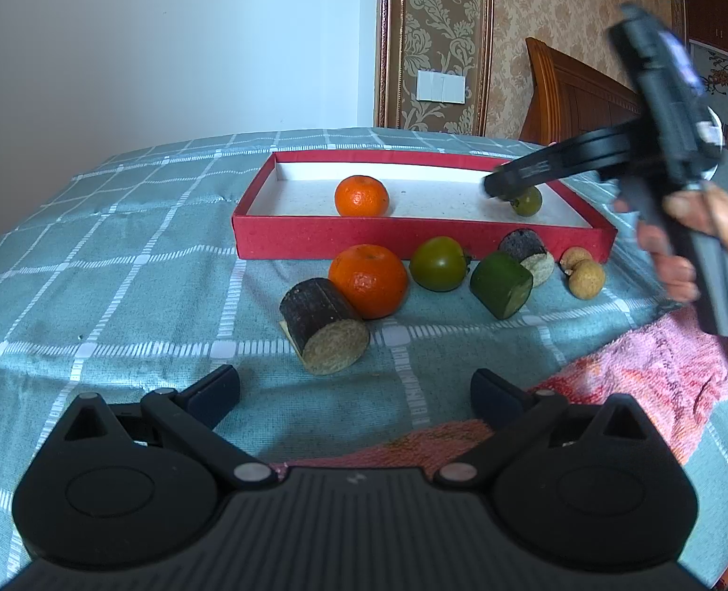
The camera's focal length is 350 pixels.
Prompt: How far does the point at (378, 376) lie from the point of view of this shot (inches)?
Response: 6.3 in

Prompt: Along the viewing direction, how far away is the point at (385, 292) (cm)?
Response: 18.0 cm

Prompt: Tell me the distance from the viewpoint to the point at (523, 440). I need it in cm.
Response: 7.1 cm

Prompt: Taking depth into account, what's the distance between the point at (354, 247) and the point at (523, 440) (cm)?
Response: 14.1 cm

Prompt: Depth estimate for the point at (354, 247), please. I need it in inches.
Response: 7.5 in

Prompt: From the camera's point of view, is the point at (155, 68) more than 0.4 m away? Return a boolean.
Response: true

